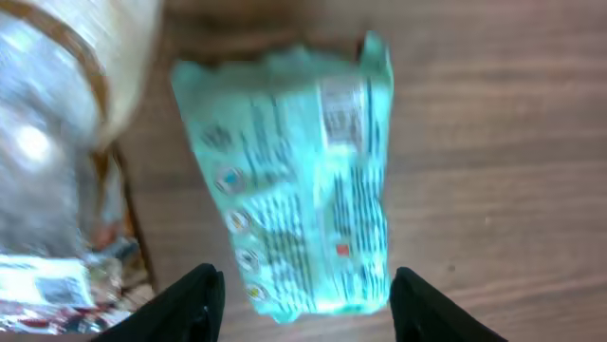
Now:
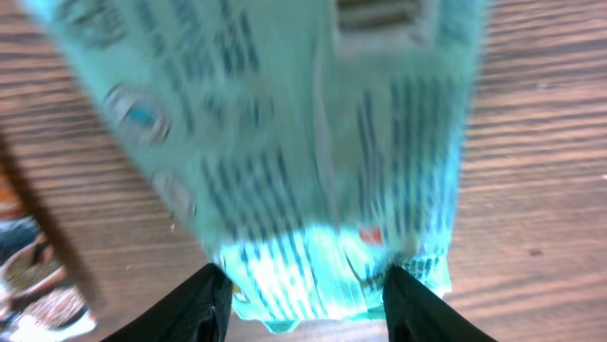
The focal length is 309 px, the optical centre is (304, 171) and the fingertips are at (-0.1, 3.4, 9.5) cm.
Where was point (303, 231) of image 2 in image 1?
[305, 246]
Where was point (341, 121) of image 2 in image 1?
[329, 183]
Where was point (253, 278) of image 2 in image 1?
[272, 281]
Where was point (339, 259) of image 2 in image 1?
[325, 267]
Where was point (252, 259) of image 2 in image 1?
[274, 266]
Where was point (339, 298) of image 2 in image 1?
[325, 297]
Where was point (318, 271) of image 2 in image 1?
[313, 276]
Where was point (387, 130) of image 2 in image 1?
[349, 190]
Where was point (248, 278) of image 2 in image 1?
[268, 281]
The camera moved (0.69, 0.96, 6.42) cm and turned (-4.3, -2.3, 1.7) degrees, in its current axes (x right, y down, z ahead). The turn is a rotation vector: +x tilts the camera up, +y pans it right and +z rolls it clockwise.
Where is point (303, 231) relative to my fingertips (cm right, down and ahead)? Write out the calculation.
Same point in image 1: (305, 246)
Lens distortion: small, but the parallax is too slight for a reliable depth
Depth by eye ~ 8.4 cm
Right of the camera = (x - centre x) * depth / focal length = (303 - 304) * 8.4 / 309 = 0.0 cm
Down from the camera = (y - centre y) * depth / focal length = (231 - 171) * 8.4 / 309 = 1.6 cm
Offset = (right, down, depth) - fingertips = (0.0, 1.6, 8.4) - (-0.1, 3.4, 9.5) = (0.1, -1.8, -1.1) cm
Between the fingers? no
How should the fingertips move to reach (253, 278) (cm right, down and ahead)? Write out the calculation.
Same point in image 1: (272, 281)
Lens distortion: small
With the camera's turn undone = (272, 281) rotated by (4.3, 2.3, -1.7) degrees = (288, 256)
Disparity in x = 288 - 253 = 35 px
Pixels from centre = 288 - 304 = -16 px
Depth = (focal length * move right - pixels from centre * move ahead) / disparity = (309 * 0.69 - (-16) * 6.42) / 35 = (213.21 - (-102.72)) / 35 = 315.93 / 35 = 9.0 cm
Right of the camera = (x - centre x) * depth / focal length = (253 - 304) * 9.0 / 309 = -1.5 cm
Down from the camera = (y - centre y) * depth / focal length = (278 - 171) * 9.0 / 309 = 3.1 cm
Offset = (right, down, depth) - fingertips = (-1.5, 3.1, 9.0) - (-0.1, 3.4, 9.5) = (-1.4, -0.3, -0.5) cm
Between the fingers? yes
